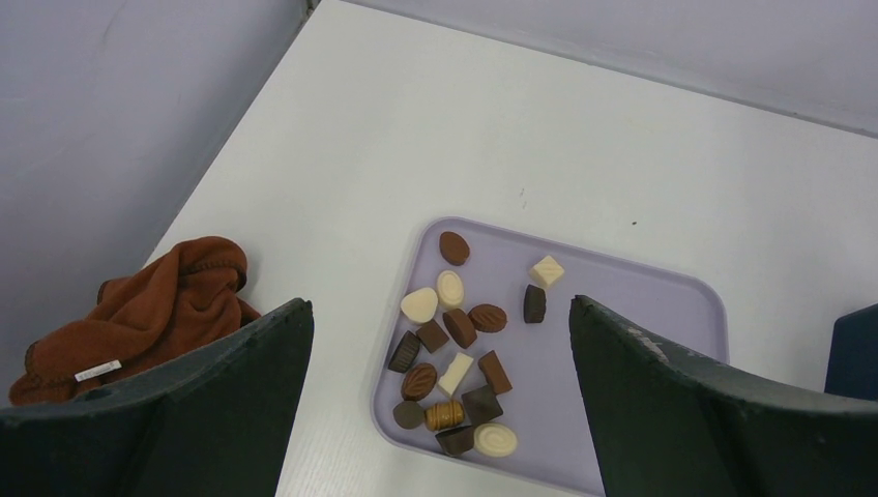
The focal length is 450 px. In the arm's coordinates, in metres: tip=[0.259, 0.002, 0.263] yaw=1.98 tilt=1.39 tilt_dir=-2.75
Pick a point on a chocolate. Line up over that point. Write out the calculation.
Chocolate: at (418, 382)
Spot straight below the gripper: (418, 418)
Error right in the image ≈ -0.001 m
Error up in the image ≈ 0.028 m
Image right, in the arm's axes = (cos(yaw), sin(yaw)) = (cos(1.98), sin(1.98)) = (-0.398, 0.917)
Image up, in the arm's axes = (-sin(yaw), cos(yaw)) = (-0.917, -0.398)
Move = error right × image right + error up × image up = -0.001 × (-0.398, 0.917) + 0.028 × (-0.917, -0.398) = (-0.025, -0.012) m
Goal = tip + move = (0.259, 0.002) + (-0.025, -0.012) = (0.234, -0.010) m
Distance to move = √((-0.025)² + (-0.012)²) = 0.028 m
Lined up already (within 0.02 m)? 0.028 ≥ 0.02, so no
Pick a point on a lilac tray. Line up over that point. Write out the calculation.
Lilac tray: at (666, 300)
Spot straight below the gripper: (418, 418)
Error right in the image ≈ 0.243 m
Error up in the image ≈ 0.111 m
Image right, in the arm's axes = (cos(yaw), sin(yaw)) = (cos(1.98), sin(1.98)) = (-0.398, 0.917)
Image up, in the arm's axes = (-sin(yaw), cos(yaw)) = (-0.917, -0.398)
Move = error right × image right + error up × image up = 0.243 × (-0.398, 0.917) + 0.111 × (-0.917, -0.398) = (-0.199, 0.179) m
Goal = tip + move = (0.259, 0.002) + (-0.199, 0.179) = (0.060, 0.181) m
Distance to move = √((-0.199)² + 0.179²) = 0.268 m
Lined up already (within 0.02 m)? 0.268 ≥ 0.02, so no
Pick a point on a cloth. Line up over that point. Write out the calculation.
Cloth: at (172, 308)
Spot straight below the gripper: (418, 418)
Error right in the image ≈ -0.188 m
Error up in the image ≈ 0.069 m
Image right, in the arm's axes = (cos(yaw), sin(yaw)) = (cos(1.98), sin(1.98)) = (-0.398, 0.917)
Image up, in the arm's axes = (-sin(yaw), cos(yaw)) = (-0.917, -0.398)
Move = error right × image right + error up × image up = -0.188 × (-0.398, 0.917) + 0.069 × (-0.917, -0.398) = (0.012, -0.200) m
Goal = tip + move = (0.259, 0.002) + (0.012, -0.200) = (0.271, -0.198) m
Distance to move = √(0.012² + (-0.200)²) = 0.200 m
Lined up already (within 0.02 m)? 0.200 ≥ 0.02, so no
